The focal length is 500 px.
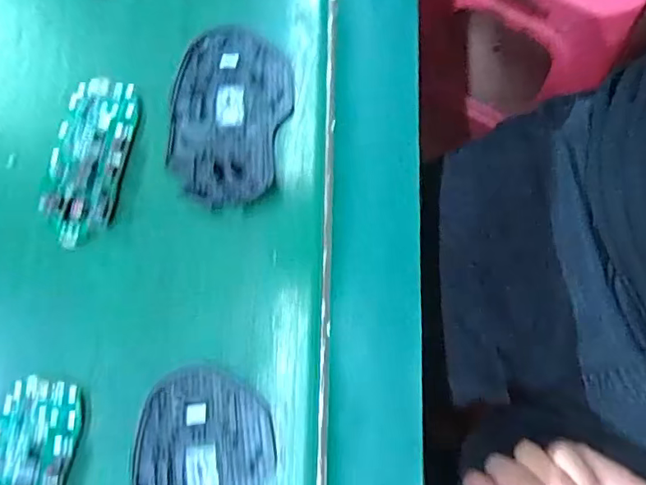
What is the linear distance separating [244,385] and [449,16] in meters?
0.675

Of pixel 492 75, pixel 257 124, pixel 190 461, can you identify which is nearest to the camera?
pixel 190 461

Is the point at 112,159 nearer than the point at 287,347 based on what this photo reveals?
No

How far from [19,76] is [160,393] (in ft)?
0.727

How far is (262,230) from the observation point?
0.963ft

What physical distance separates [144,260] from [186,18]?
0.160 meters

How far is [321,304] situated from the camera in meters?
0.289

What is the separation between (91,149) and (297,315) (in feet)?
0.523

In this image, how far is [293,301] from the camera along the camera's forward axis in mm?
289

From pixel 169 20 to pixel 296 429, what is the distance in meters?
0.267

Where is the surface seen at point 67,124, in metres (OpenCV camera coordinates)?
(-0.155, -0.072, 0.322)

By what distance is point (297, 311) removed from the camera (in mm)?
287

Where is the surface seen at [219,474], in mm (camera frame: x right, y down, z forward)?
(-54, 122, 266)

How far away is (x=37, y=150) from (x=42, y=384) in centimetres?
14.0

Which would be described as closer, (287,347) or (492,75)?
(287,347)

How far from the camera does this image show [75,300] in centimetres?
29.8

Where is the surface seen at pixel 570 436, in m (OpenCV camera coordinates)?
(0.188, 0.147, 0.360)

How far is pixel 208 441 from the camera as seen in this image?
10.62 inches

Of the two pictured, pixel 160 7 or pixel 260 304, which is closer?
pixel 260 304

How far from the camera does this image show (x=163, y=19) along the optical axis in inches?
13.23

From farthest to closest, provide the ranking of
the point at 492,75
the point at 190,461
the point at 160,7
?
the point at 492,75 > the point at 160,7 > the point at 190,461

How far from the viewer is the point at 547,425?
371 mm

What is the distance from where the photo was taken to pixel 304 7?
1.070ft
